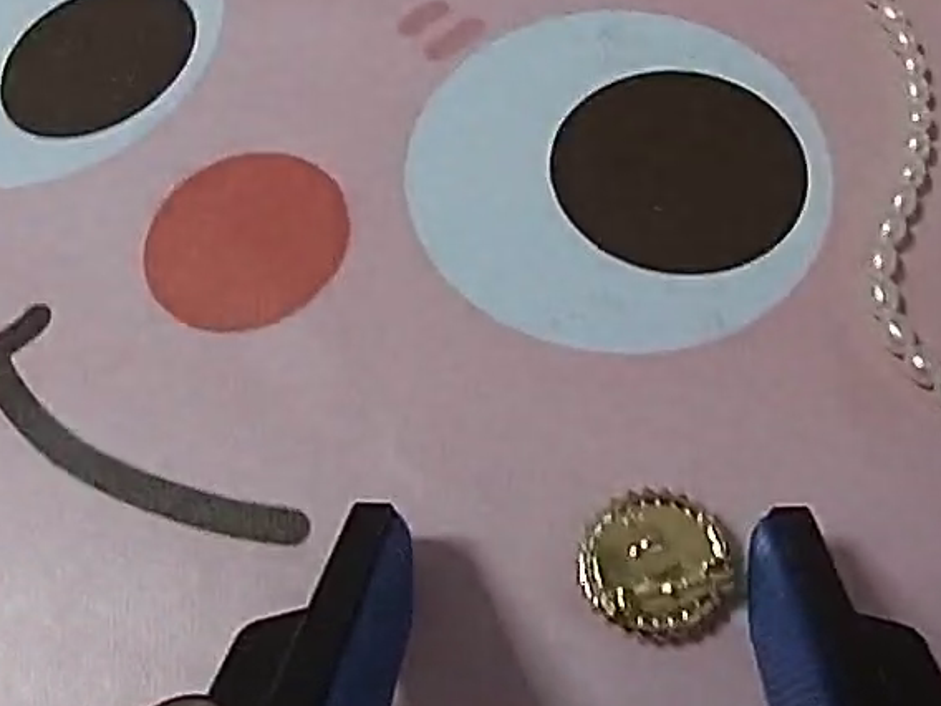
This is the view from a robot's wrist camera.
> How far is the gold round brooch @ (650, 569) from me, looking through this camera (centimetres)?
12.8 cm
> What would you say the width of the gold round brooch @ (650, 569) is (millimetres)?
21 mm
